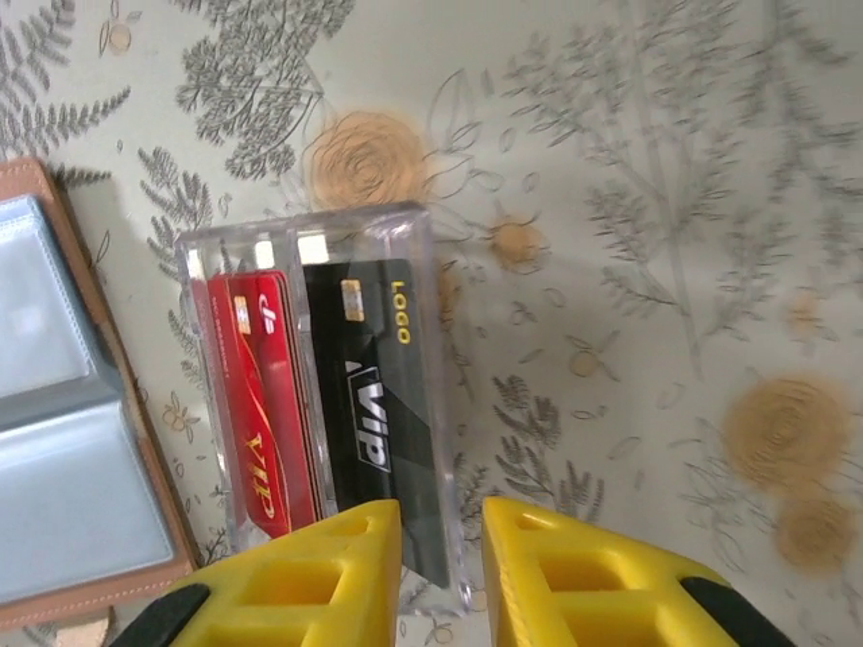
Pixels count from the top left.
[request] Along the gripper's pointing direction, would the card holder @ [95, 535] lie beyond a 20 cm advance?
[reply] No.
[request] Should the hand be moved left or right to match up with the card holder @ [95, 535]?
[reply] Confirmed: left.
